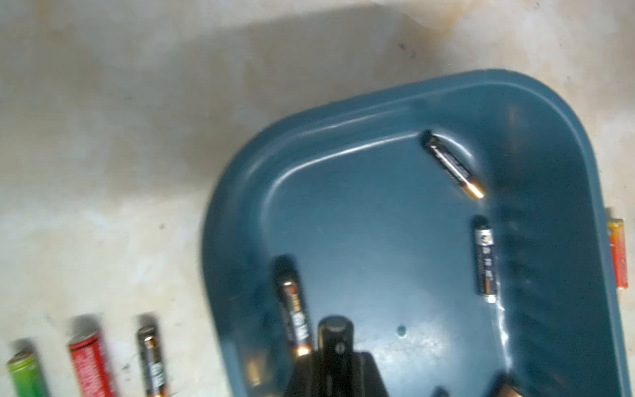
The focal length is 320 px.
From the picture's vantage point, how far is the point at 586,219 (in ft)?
0.419

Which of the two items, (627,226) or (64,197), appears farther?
(627,226)

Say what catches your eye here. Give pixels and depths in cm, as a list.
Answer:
- black battery (334,337): 8.5 cm

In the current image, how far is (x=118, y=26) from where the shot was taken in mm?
168

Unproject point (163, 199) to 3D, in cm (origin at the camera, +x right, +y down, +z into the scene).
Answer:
(-8.0, 0.0, 17.7)

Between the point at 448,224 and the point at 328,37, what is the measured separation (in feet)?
0.402

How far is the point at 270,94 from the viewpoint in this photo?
176 millimetres

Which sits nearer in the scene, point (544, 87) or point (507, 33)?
point (544, 87)

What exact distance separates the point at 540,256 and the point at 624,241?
100 mm

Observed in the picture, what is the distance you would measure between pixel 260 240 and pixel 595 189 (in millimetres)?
155

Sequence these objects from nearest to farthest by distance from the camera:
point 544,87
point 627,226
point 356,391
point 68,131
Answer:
point 356,391 < point 544,87 < point 68,131 < point 627,226

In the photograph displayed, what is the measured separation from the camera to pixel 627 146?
0.646 ft

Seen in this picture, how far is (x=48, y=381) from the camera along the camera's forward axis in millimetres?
183

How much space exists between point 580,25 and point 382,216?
6.72 inches

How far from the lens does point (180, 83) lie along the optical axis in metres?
0.173

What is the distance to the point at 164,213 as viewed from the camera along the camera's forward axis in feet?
0.584

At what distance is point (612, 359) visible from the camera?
0.436 feet

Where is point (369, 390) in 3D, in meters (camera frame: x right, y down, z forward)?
(0.013, 0.043, 0.080)
